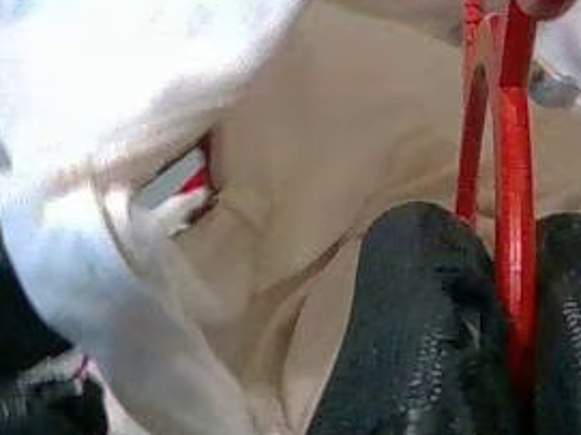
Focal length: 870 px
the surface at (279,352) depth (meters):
0.276
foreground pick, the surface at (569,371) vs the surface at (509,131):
surface at (569,371)
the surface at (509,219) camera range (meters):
0.080
